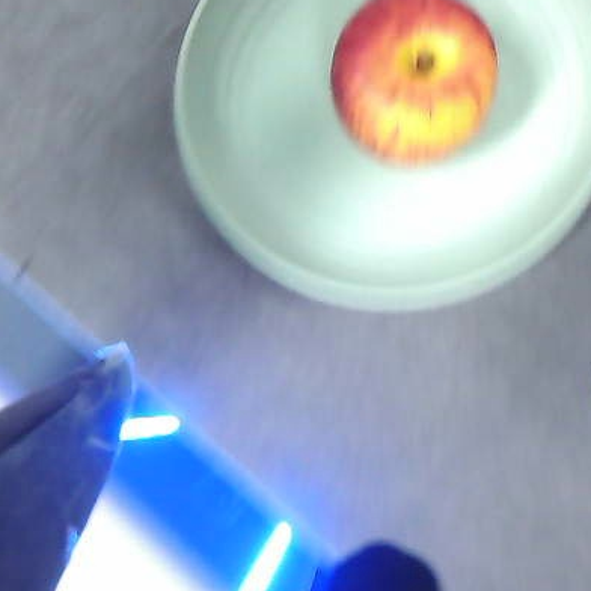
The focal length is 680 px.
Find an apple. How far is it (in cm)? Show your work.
Location: (413, 59)
Endpoints: (339, 37), (486, 111)
Apparent size = sqrt((486 - 339)**2 + (111 - 37)**2) = 165 px
Actual size ~ 6.4 cm
Depth = focal length * actual size / apparent size = 680 * 6.4 / 165 = 26.4 cm
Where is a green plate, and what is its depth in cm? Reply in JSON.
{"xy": [353, 229], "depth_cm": 32.4}
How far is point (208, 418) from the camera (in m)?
0.323
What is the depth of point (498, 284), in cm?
31.6
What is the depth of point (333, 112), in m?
0.334
